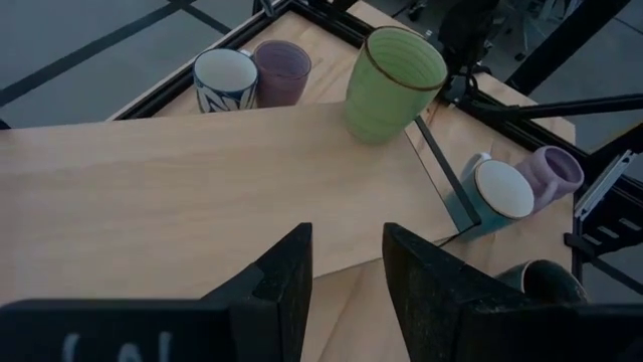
<question>To point the jaws dead-on at the lavender mug at pixel 282,60, how much should they move horizontally and vertically in the gripper's frame?</question>
<answer>Approximately 2.9in to the left and 2.5in up.</answer>
<question>how far left-right is the green mug at pixel 392,96 relative to the hand</question>
<answer>From here, 2.1in to the right.</answer>
<question>After going 10in forward, am I still short of the green mug at pixel 392,96? (yes/no)</question>
<answer>No</answer>
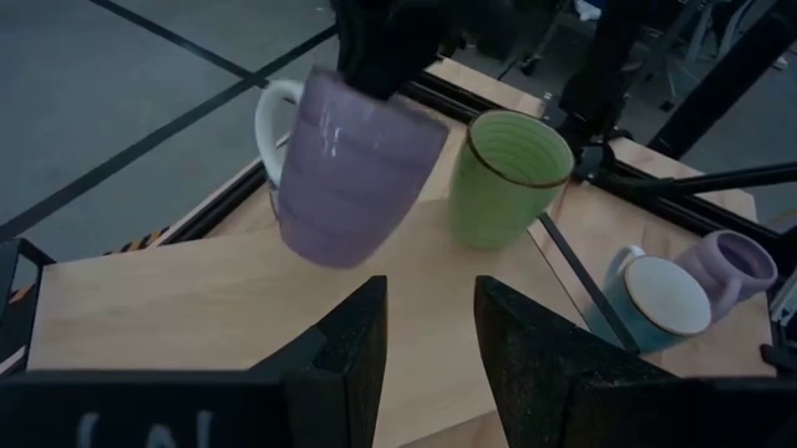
<question>To point the jaws dead-on at the wooden board at pixel 192,305, how much should they move horizontally and vertically in the gripper's frame?</question>
<answer>Approximately 6.5in to the left and 3.9in down.</answer>
<question>how far left-right is the green mug relative to the hand</question>
<answer>From here, 2.4in to the right.</answer>
<question>After going 4in forward, am I still short of the wooden board at pixel 192,305? (yes/no)</question>
<answer>Yes</answer>
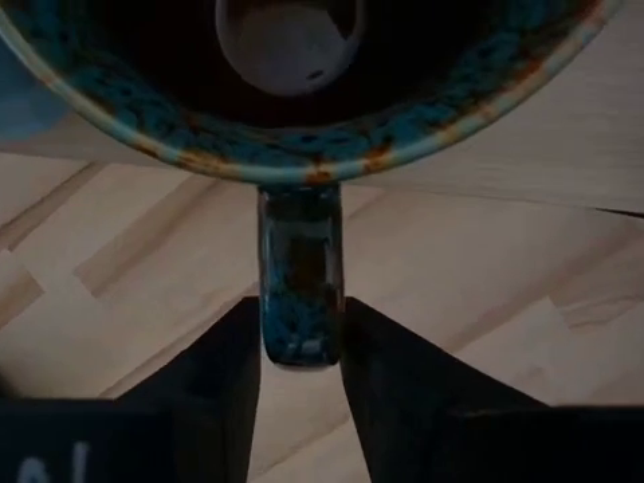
<question>To point the jaws dead-on at the patterned mug, how much should they move horizontally and vertically in the gripper's frame?</question>
<answer>Approximately 0.2in to the left and 1.8in up.</answer>
